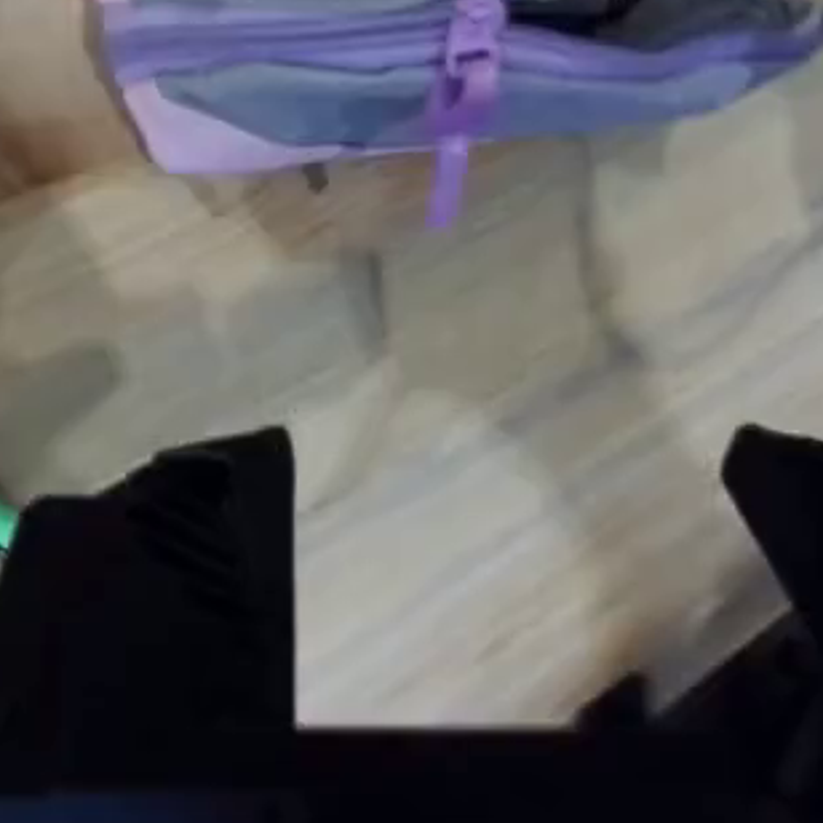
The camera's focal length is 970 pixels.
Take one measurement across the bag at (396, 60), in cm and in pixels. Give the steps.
Physical size ≈ 20.2 cm
Edge pixels: (108, 60), (805, 60)
Apparent size = 805 - 108 = 697 px
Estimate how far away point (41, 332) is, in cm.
28.4
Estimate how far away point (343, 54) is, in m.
0.23
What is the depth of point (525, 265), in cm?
37.7
